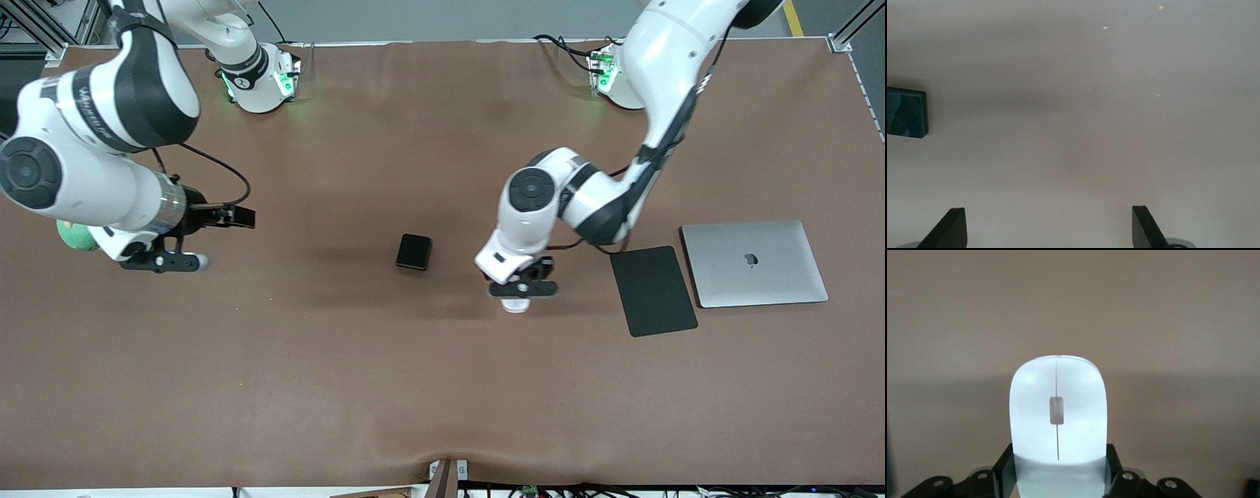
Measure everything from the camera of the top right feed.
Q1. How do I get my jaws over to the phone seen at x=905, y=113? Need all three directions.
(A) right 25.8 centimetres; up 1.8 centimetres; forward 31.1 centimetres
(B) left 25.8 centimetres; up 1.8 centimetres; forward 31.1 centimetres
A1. B

